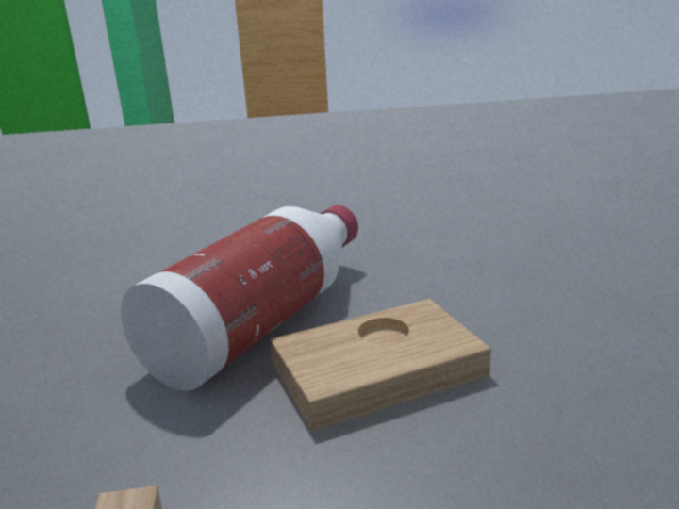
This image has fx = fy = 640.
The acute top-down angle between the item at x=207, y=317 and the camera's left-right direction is 59°.
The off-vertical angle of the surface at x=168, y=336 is 0°.
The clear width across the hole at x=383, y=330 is 3 centimeters.
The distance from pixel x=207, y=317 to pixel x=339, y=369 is 7 centimeters.
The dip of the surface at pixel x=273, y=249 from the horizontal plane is 37°.
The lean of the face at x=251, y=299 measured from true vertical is 21°.
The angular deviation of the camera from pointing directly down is 66°.
